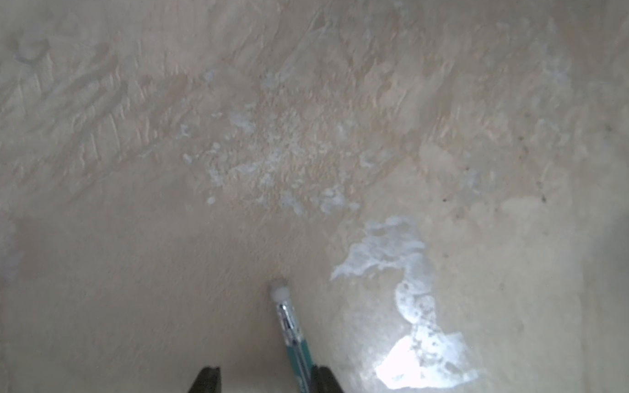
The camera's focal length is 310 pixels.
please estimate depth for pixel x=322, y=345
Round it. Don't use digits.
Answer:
ten centimetres
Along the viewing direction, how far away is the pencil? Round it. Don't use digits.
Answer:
ten centimetres
